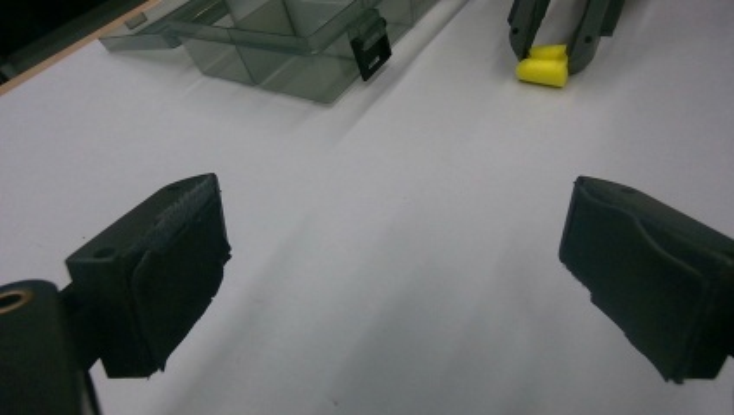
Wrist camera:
(1) For a two-finger grasp, how wide is the yellow foam earplug located at 540,70 (inches)?
Solution: 0.9 in
(2) Depth reading at the yellow foam earplug located at 540,70?
[A] 14.1 in [B] 51.2 in [C] 26.8 in [D] 7.4 in
Solution: D
